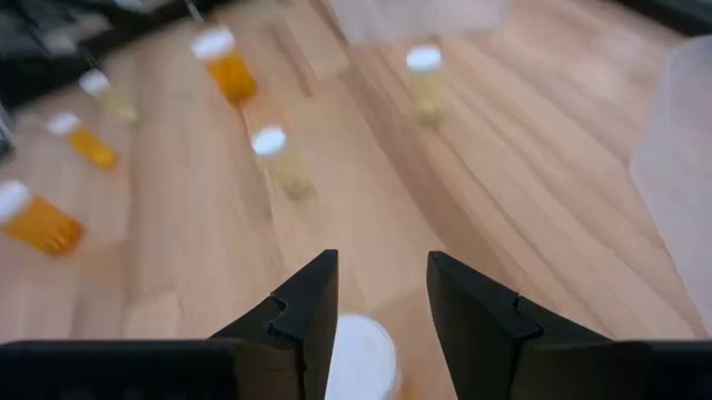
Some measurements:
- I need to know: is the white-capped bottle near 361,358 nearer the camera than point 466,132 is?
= yes
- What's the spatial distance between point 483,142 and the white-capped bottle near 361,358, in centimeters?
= 20.8
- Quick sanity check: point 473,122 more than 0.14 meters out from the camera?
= yes
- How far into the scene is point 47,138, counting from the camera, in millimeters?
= 478
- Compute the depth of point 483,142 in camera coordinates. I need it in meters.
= 0.294
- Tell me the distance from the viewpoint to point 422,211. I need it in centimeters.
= 27.1
